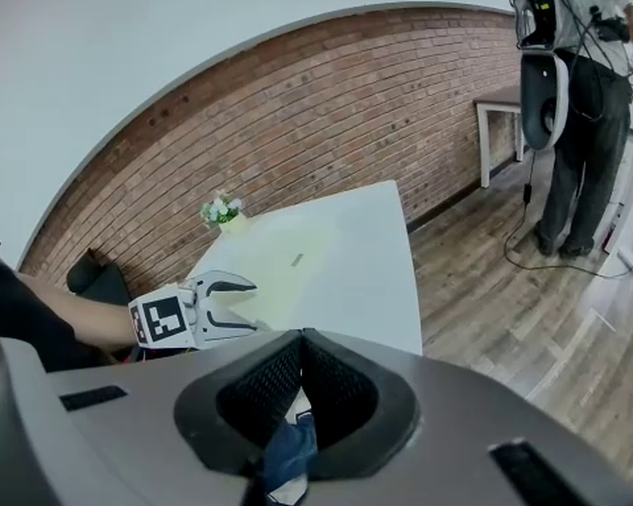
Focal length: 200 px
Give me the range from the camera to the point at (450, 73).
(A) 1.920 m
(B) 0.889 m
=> (B)
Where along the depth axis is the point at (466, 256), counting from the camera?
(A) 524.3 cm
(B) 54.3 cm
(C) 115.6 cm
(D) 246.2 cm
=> (C)
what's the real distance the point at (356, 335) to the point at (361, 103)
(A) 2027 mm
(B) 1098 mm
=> (B)
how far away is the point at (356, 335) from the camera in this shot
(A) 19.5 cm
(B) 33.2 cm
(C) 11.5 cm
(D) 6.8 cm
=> (B)
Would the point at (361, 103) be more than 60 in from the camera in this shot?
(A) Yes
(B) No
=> (B)
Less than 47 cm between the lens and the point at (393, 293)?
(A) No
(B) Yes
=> (B)
